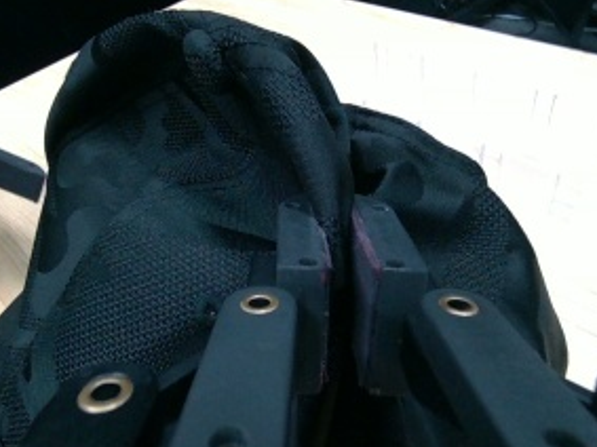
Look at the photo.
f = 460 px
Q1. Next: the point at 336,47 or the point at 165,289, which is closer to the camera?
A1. The point at 165,289.

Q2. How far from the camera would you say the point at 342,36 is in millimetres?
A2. 477 mm.

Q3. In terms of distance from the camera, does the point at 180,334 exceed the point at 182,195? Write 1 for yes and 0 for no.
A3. 0

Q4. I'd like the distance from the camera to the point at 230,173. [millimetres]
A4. 111 mm.

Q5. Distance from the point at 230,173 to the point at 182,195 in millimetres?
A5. 13 mm.

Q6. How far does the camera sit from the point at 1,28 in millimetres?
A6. 870 mm.

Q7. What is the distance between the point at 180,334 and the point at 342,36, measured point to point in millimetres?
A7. 451 mm.

